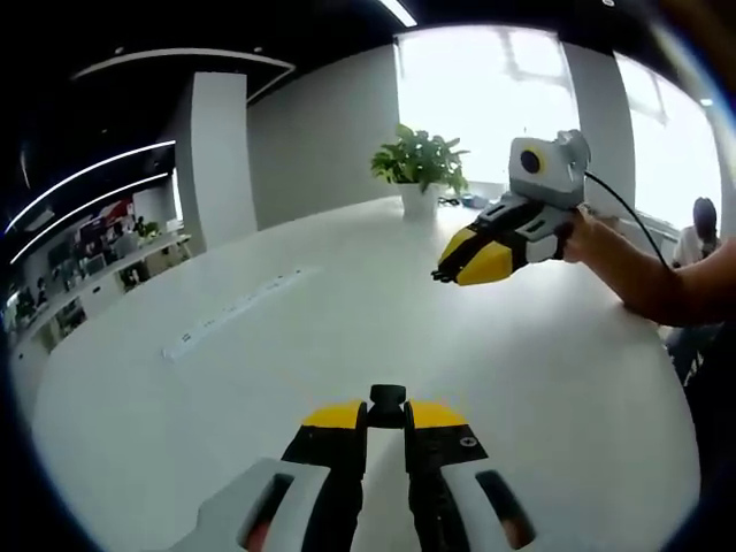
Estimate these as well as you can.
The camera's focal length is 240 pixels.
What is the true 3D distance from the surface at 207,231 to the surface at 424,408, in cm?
Approximately 261.3 cm.
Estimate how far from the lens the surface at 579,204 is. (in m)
That's 0.165 m.
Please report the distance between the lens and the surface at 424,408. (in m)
Roughly 0.096 m from the viewpoint.
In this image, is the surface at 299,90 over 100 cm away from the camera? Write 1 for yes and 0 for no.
1
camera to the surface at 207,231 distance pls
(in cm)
That's 194.7 cm.
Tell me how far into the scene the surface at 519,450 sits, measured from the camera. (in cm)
I'd estimate 11.7 cm.
